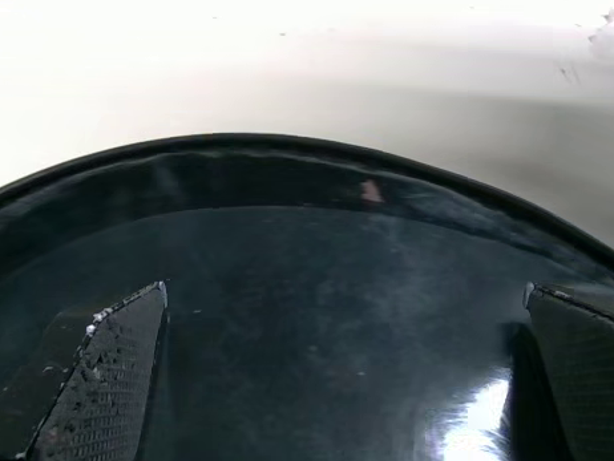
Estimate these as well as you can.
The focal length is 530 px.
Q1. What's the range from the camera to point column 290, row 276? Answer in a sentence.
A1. From the viewpoint of this photo, point column 290, row 276 is 11.7 cm away.

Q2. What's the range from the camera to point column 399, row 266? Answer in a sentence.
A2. From the viewpoint of this photo, point column 399, row 266 is 11.8 cm away.

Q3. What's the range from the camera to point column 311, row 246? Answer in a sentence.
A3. From the viewpoint of this photo, point column 311, row 246 is 12.2 cm away.

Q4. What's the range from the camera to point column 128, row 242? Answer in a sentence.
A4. From the viewpoint of this photo, point column 128, row 242 is 12.4 cm away.

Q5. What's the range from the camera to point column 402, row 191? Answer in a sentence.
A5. From the viewpoint of this photo, point column 402, row 191 is 13.0 cm away.

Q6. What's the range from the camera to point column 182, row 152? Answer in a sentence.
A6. From the viewpoint of this photo, point column 182, row 152 is 13.7 cm away.

